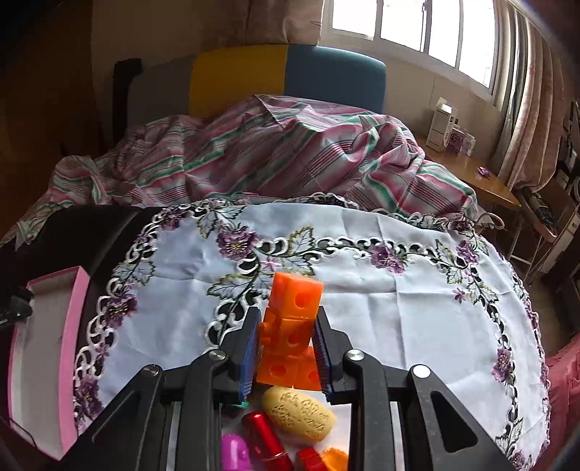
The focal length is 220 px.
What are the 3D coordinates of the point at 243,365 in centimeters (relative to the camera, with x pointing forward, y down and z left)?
(7.3, 4.1, 1.5)

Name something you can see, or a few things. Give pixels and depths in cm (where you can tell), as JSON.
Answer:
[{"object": "wooden side table", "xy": [481, 180]}, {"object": "red cylinder", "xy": [263, 438], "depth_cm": 14.7}, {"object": "embroidered white cloth", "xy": [381, 326], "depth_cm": 24.9}]

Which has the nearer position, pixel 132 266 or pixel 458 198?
pixel 132 266

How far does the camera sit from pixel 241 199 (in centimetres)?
46.2

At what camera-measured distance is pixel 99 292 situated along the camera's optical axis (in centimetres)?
24.7

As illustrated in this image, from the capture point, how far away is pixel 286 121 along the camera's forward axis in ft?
1.644

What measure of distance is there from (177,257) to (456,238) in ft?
1.716

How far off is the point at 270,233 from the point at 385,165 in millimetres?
269

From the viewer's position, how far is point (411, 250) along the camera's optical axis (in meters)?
0.336

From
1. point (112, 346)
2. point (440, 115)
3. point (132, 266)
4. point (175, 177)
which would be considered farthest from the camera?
point (440, 115)

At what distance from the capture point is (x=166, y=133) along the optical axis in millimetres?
570

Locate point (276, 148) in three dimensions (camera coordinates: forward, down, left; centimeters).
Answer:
(47.2, -24.0, 2.0)

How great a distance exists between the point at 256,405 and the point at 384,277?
23.8 centimetres

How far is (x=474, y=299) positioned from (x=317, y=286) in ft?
1.147

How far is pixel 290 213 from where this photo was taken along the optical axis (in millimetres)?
370

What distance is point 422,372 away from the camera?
0.062 meters

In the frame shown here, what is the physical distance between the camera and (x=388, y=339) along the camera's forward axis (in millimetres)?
237

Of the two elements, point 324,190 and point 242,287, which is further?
point 324,190
